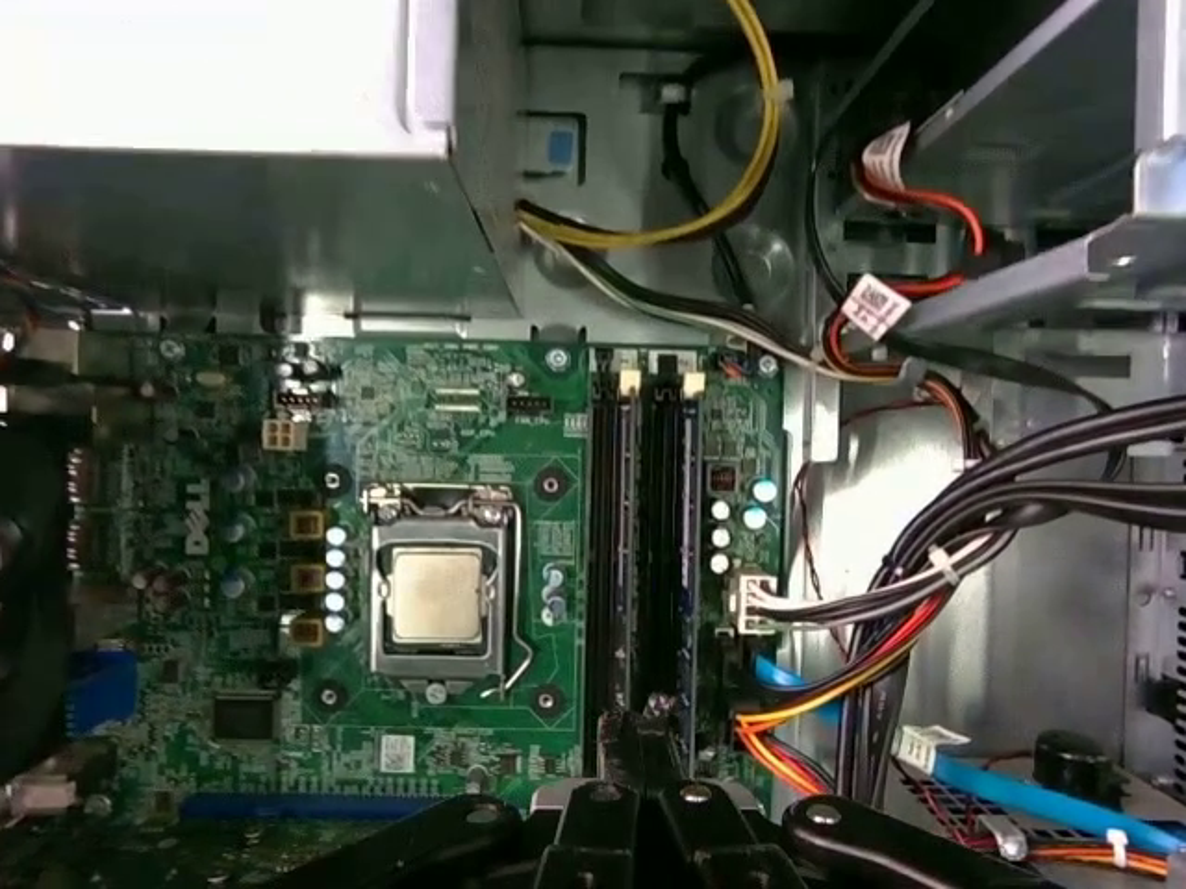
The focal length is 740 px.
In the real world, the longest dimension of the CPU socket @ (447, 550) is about 0.07 metres.
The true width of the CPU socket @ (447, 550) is 0.05 metres.
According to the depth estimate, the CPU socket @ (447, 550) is 0.25 metres from the camera.
